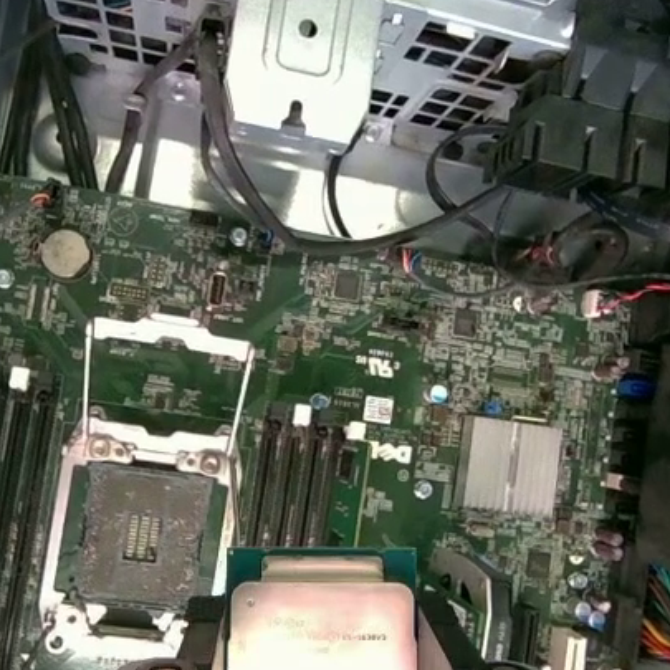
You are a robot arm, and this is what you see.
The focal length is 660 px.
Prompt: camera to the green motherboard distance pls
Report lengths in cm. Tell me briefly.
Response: 29.7 cm or so.

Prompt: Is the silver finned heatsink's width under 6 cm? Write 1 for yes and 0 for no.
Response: 1

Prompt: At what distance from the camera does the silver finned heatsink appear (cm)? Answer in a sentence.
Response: It's 29.5 cm away.

